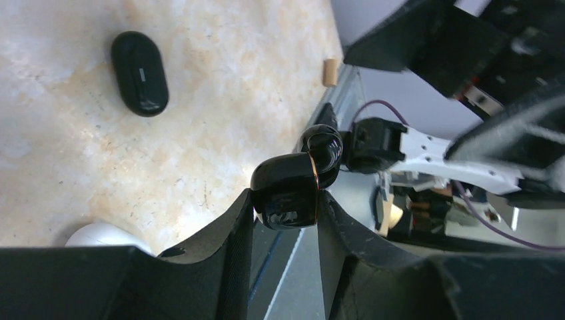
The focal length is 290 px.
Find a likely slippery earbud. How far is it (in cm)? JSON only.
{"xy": [291, 177], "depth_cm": 12.5}
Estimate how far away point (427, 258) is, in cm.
4.0
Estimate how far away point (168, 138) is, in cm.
27.5
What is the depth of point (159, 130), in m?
0.27
